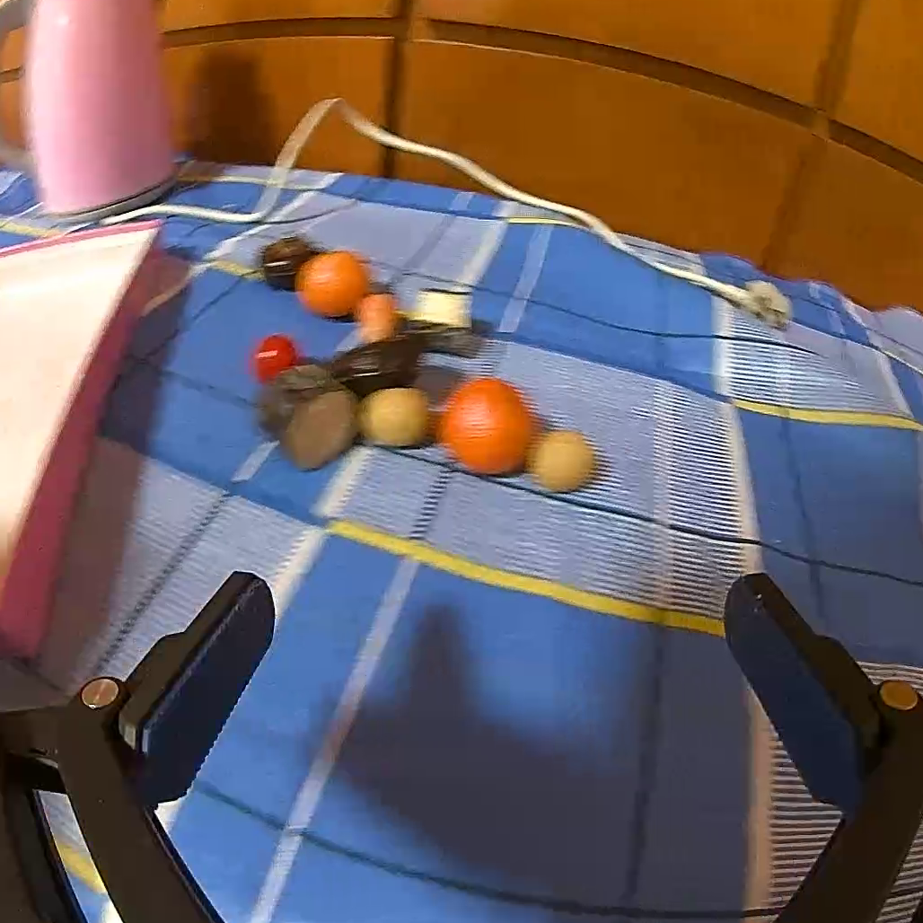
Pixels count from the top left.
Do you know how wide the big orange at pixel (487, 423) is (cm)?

3.6

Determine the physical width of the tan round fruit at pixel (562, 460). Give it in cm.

2.7

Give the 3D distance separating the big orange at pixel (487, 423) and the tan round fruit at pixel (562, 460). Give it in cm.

3.4

